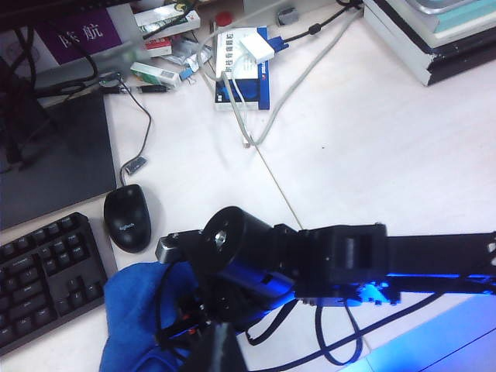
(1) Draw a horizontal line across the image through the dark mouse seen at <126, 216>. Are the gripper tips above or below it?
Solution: Below.
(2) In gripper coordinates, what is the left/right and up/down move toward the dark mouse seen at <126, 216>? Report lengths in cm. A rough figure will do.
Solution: Left: 18 centimeters, down: 20 centimeters.
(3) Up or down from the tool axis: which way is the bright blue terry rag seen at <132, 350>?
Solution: Down.
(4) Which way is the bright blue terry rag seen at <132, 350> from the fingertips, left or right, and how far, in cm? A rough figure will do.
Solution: Left: 10 centimeters.
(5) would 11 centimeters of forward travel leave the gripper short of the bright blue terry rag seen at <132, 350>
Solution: Yes.
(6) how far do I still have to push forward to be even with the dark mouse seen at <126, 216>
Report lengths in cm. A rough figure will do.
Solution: ~36 centimeters.
